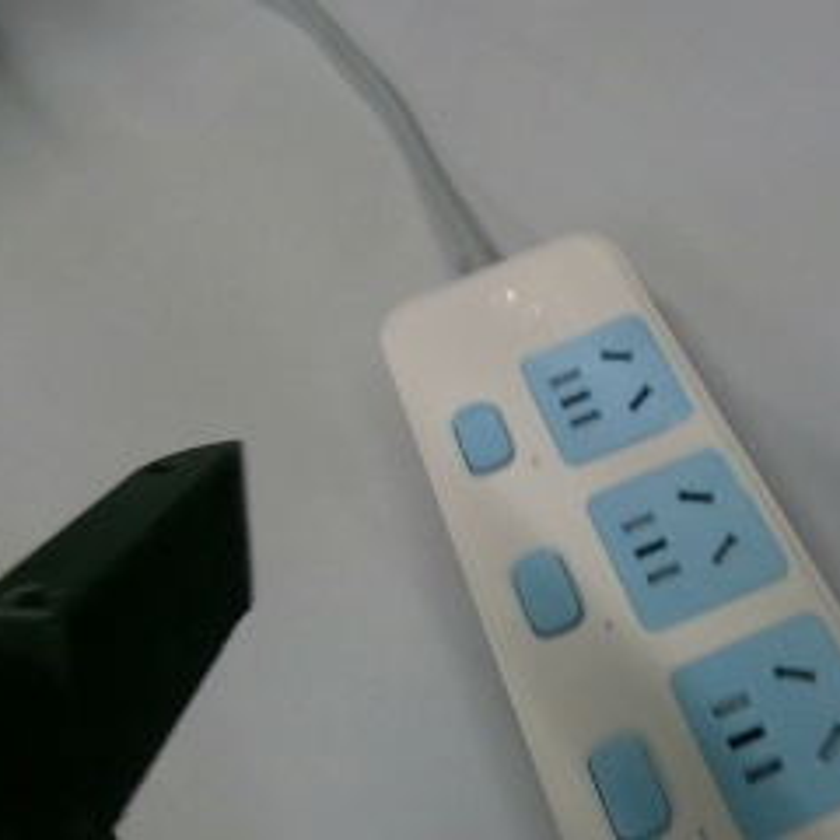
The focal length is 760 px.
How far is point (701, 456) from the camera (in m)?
0.17
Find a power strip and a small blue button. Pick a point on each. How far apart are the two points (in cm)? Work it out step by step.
Power strip: at (712, 719), depth ≈ 14.9 cm
Small blue button: at (624, 775), depth ≈ 14.7 cm
Gap in the image plane ≈ 2.0 cm
Depth gap = 14.9 - 14.7 = 0.2 cm
Total distance = √(gap in the image plane² + depth gap²) = √(2.0² + 0.2²) = 2.0 cm
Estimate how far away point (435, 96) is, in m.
0.29
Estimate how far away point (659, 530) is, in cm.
16.9
